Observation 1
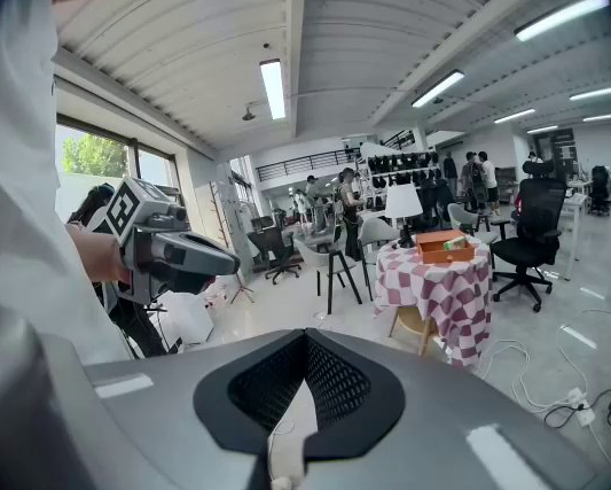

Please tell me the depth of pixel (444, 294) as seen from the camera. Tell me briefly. The range from the camera to pixel (444, 294) is 0.60 meters.
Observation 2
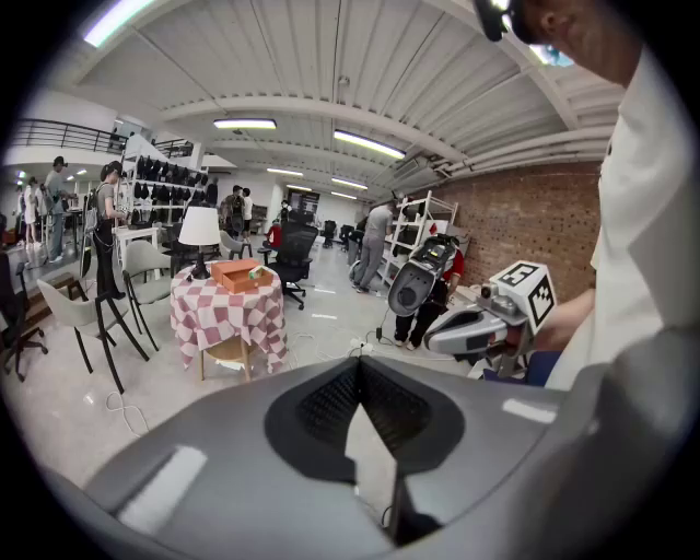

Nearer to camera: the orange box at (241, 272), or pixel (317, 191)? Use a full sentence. Looking at the orange box at (241, 272) and pixel (317, 191), the camera sits closer to the orange box at (241, 272).
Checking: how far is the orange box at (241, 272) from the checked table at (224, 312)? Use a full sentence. The orange box at (241, 272) and the checked table at (224, 312) sit about 0.27 meters from each other.
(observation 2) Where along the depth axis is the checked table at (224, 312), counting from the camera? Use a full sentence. The checked table at (224, 312) is at a depth of 0.60 meters.
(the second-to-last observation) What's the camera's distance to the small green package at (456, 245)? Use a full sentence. The z-distance from the camera to the small green package at (456, 245) is 0.65 meters.
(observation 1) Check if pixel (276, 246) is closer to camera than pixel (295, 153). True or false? true
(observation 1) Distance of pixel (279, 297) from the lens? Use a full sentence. The estimated depth of pixel (279, 297) from the camera is 2.27 meters.
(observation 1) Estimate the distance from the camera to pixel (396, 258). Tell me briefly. Pixel (396, 258) sits 0.85 meters from the camera.
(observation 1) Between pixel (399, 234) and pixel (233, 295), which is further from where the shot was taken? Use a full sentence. Measured from the camera, the farther of pixel (233, 295) and pixel (399, 234) is pixel (233, 295).
